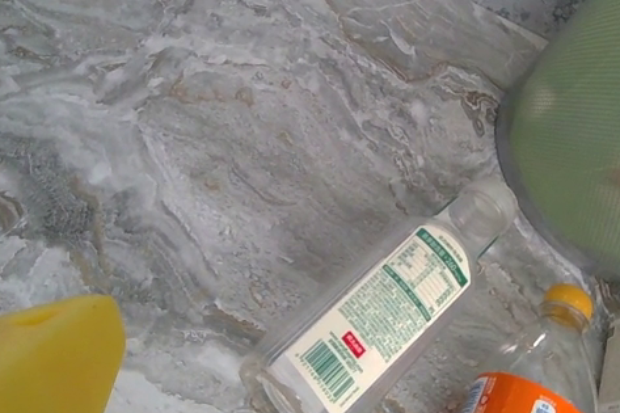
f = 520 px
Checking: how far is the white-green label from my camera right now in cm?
24.3

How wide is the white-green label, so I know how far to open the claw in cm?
4.1

